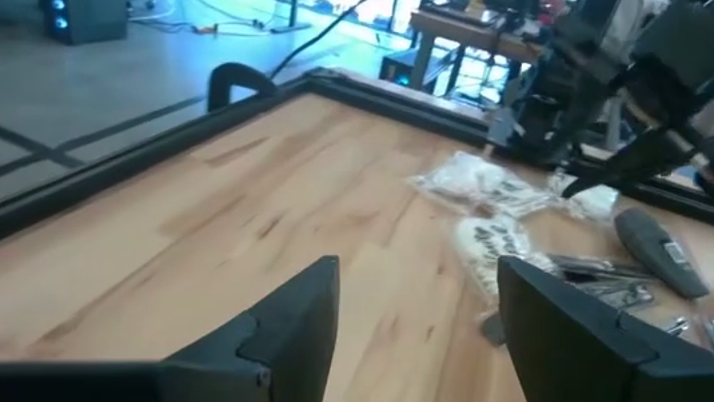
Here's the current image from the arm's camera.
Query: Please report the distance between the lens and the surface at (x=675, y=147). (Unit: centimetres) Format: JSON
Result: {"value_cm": 27.2}
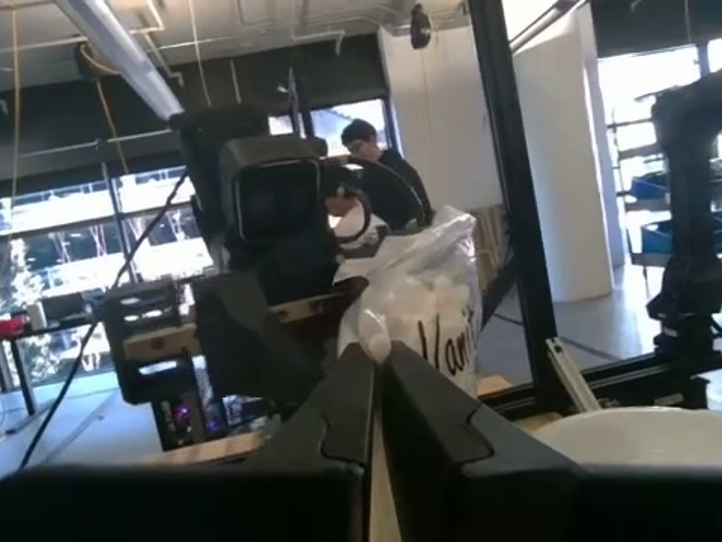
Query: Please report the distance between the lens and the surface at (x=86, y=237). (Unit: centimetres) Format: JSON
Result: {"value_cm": 403.4}
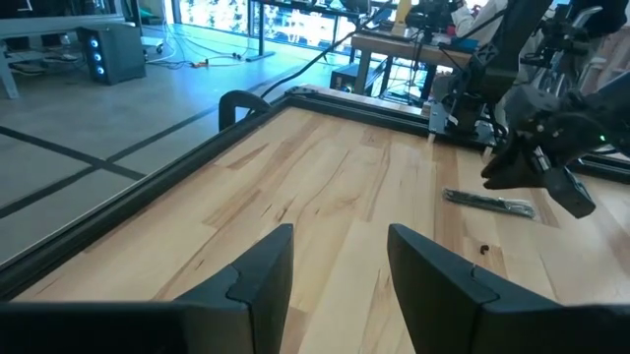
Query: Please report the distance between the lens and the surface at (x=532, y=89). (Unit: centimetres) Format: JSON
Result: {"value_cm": 35.8}
